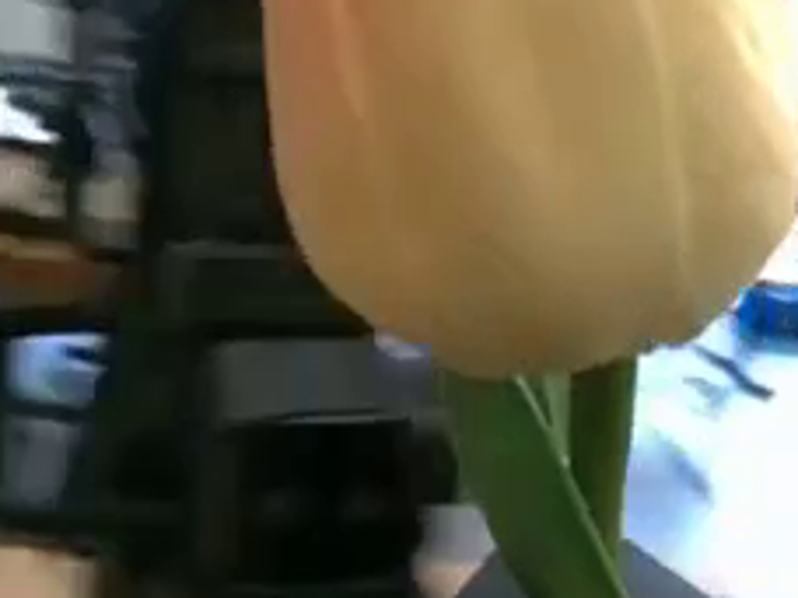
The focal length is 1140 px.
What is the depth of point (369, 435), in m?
0.244
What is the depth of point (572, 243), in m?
0.079
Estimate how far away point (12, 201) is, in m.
1.628
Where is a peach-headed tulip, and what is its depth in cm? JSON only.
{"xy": [537, 138], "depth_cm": 7.8}
